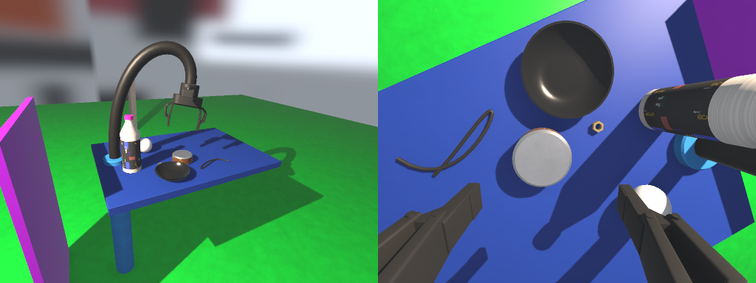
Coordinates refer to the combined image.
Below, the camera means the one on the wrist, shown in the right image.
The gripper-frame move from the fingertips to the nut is 2.8 in to the right, 0.7 in up and 6.2 in forward.
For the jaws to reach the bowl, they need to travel 0.7 in to the right, 4.3 in up and 6.4 in forward.
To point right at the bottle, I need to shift 6.1 in to the right and 2.4 in up.
